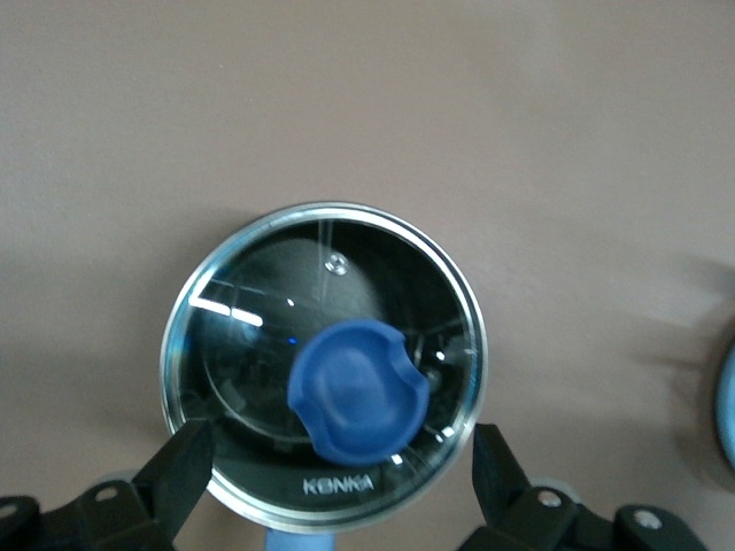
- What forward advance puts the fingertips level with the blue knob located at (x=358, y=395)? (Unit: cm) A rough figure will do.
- 3 centimeters ahead.
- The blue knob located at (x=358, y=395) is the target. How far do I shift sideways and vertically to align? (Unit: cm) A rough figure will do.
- Correction is 0 centimeters to the right and 1 centimeter up.
